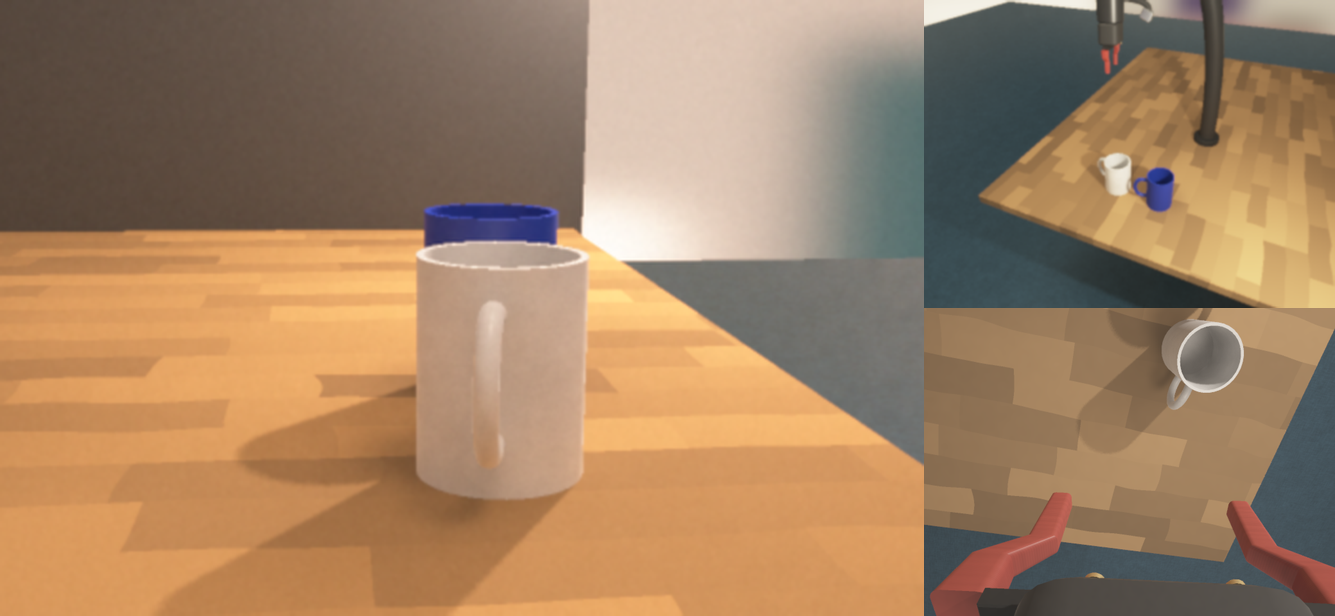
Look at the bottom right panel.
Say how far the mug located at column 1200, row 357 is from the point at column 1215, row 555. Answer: approx. 367 mm
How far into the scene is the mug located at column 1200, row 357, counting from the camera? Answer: approx. 424 mm
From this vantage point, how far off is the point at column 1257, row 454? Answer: approx. 503 mm
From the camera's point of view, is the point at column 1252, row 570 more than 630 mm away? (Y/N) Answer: Y
